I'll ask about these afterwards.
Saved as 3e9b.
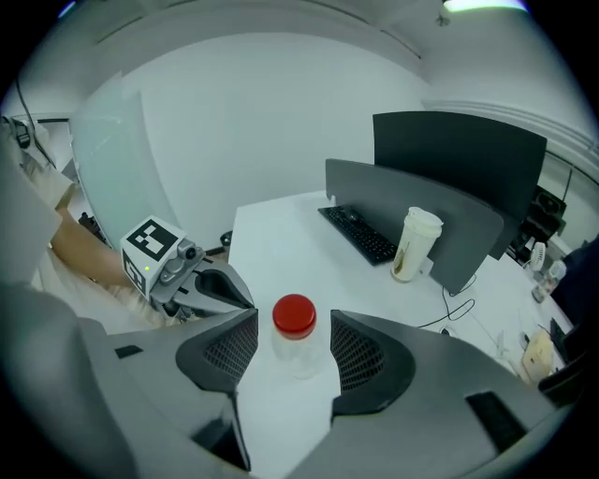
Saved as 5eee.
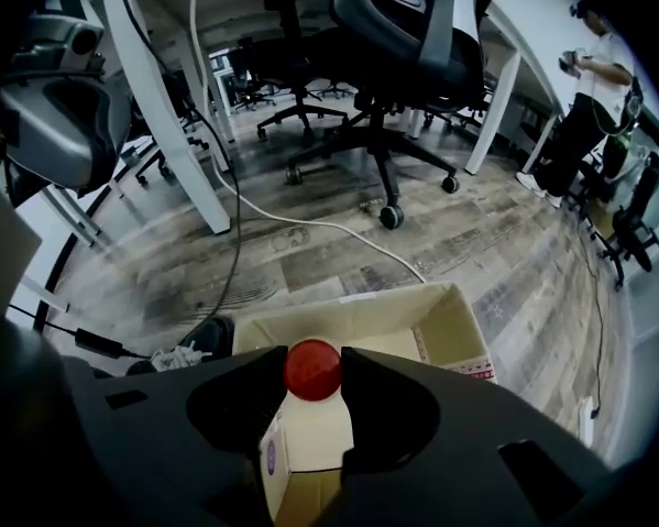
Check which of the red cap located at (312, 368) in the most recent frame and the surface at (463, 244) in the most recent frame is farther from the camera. The surface at (463, 244) in the most recent frame.
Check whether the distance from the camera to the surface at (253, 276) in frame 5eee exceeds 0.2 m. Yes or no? Yes.
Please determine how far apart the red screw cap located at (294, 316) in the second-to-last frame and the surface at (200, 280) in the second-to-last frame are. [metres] About 0.157 m.
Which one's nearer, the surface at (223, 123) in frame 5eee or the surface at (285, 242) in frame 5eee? The surface at (285, 242) in frame 5eee.
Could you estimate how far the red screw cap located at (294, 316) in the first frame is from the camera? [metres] About 0.092 m.
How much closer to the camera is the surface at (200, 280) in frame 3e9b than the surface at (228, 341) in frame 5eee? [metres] 0.104 m.
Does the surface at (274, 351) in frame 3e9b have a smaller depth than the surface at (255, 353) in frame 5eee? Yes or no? No.
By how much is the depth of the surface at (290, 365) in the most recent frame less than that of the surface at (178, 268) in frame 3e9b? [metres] 0.063 m.
